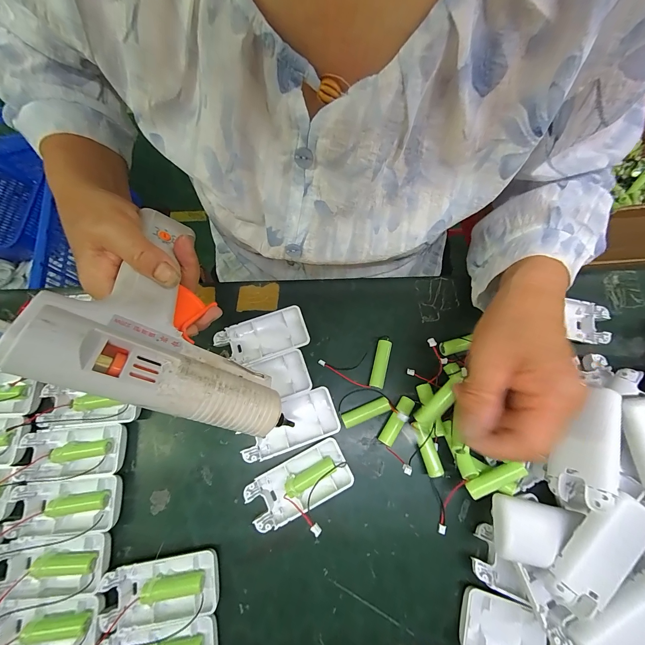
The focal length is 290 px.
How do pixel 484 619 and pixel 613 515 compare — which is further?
pixel 484 619

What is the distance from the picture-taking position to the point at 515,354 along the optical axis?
189 millimetres

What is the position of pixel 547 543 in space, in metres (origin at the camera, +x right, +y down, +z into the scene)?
(0.179, 0.175, 0.231)

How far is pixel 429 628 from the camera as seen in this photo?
9.67 inches

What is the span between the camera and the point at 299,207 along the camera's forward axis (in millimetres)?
219

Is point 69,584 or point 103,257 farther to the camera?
point 69,584

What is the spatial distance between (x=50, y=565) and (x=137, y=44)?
1.279ft

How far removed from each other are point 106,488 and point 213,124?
318 millimetres

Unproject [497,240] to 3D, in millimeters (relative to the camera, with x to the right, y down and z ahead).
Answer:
(166, -78, 277)

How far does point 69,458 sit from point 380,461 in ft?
0.958

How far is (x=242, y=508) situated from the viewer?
27.0 cm

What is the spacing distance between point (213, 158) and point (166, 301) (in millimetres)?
108

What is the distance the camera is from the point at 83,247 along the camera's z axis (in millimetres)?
207

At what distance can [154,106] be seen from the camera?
7.57 inches

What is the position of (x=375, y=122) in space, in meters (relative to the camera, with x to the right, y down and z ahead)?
(0.032, -0.119, 0.173)

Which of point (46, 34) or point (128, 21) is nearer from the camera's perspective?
point (128, 21)

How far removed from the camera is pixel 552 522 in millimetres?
236

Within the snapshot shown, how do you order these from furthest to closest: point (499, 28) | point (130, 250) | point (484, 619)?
point (484, 619) > point (130, 250) > point (499, 28)

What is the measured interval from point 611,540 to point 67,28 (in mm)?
504

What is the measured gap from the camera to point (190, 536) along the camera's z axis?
262mm

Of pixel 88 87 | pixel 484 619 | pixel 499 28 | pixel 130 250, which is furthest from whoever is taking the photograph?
pixel 88 87

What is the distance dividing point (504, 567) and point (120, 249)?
40.0 cm

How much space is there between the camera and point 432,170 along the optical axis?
220 millimetres
